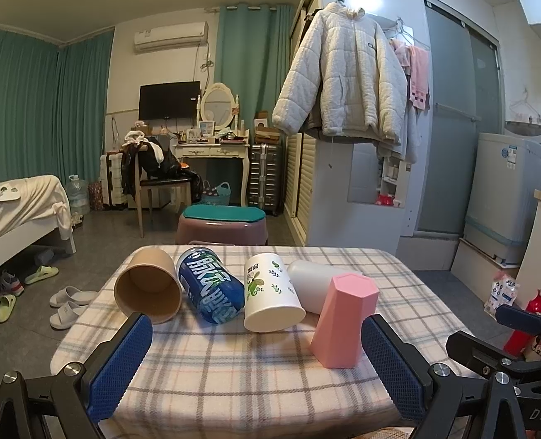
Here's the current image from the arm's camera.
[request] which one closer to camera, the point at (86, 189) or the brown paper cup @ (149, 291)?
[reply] brown paper cup @ (149, 291)
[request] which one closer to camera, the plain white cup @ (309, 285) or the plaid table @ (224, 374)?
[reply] plaid table
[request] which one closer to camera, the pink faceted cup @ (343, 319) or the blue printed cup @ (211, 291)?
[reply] pink faceted cup
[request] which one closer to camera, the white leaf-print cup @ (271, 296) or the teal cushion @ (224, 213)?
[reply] white leaf-print cup
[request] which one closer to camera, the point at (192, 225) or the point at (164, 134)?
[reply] point at (192, 225)
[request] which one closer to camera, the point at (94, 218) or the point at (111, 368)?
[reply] point at (111, 368)
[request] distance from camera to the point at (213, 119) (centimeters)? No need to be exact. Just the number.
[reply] 258
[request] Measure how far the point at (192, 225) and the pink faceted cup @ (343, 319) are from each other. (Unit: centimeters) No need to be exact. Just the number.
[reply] 72
